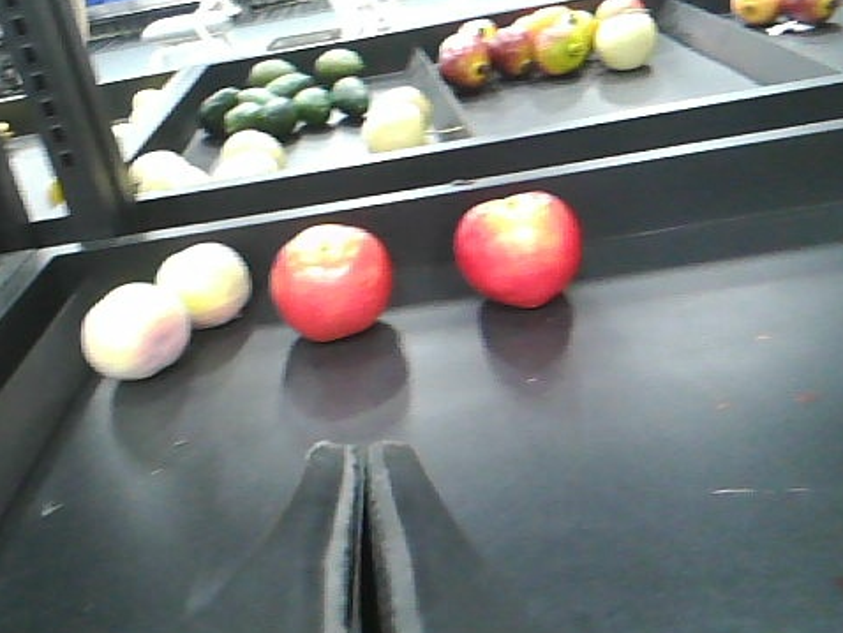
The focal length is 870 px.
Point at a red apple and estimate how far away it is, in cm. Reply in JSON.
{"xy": [517, 245], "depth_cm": 67.4}
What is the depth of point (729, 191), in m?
0.783
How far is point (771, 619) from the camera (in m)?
0.404
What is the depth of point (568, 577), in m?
0.447
